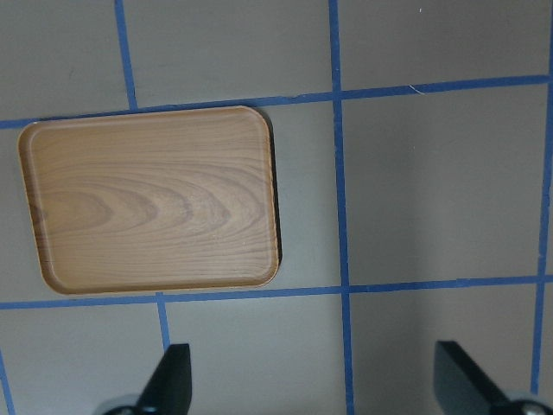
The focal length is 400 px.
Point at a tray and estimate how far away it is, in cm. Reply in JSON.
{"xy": [147, 201], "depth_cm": 50.5}
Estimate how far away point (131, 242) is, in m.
0.52
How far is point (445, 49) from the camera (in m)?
0.45
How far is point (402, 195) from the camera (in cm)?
48.8
